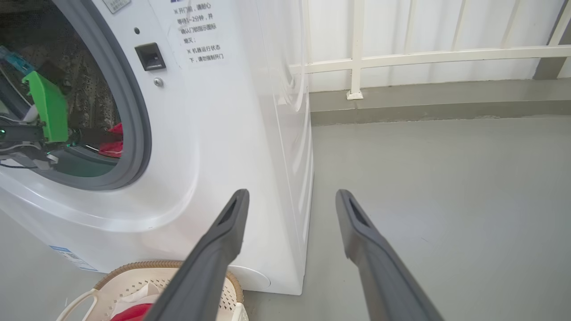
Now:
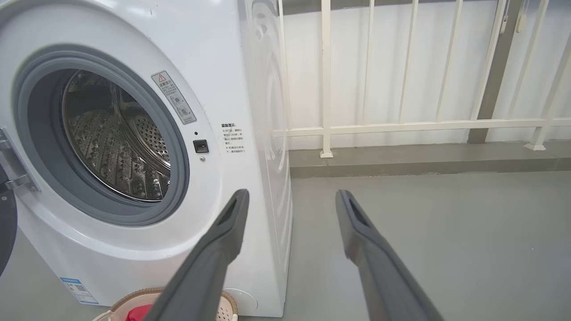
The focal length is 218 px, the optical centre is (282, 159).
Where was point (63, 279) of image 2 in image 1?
[53, 247]
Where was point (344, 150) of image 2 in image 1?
[376, 90]
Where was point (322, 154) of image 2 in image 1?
[349, 95]
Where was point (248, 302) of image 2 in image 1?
[259, 280]
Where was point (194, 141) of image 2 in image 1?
[138, 49]
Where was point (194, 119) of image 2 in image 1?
[128, 1]
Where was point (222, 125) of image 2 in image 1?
[172, 1]
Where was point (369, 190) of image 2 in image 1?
[407, 138]
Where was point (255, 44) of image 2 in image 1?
out of view
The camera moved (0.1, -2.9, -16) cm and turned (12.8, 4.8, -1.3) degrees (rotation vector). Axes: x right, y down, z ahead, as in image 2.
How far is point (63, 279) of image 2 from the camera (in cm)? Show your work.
In image 1: (53, 247)
Lens distortion: too large to triangulate
Depth by eye ≈ 53.3 cm
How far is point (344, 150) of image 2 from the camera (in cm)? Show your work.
In image 1: (376, 90)
Lens distortion: small
Without the rotation = (376, 90) rotated by (-12.8, -4.8, 1.3) degrees = (353, 144)
Shift in x = 353 - 344 = 9 px, too small to triangulate
Depth by eye ≈ 126.2 cm
